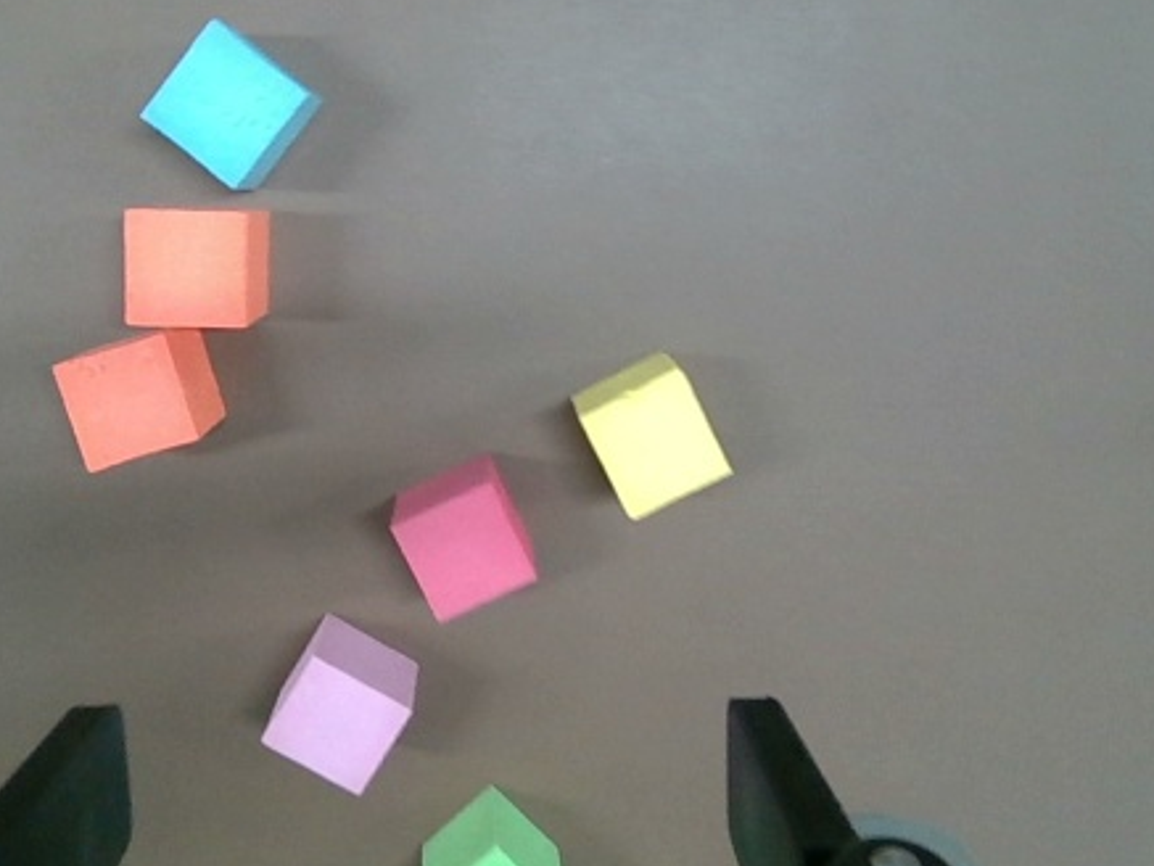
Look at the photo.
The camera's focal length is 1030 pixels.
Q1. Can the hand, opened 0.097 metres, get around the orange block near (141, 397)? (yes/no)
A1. Yes.

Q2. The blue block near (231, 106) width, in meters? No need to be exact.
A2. 0.06 metres.

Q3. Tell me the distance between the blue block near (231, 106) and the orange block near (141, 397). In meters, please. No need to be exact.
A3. 0.15 metres.

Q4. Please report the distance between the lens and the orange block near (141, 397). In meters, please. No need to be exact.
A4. 0.52 metres.

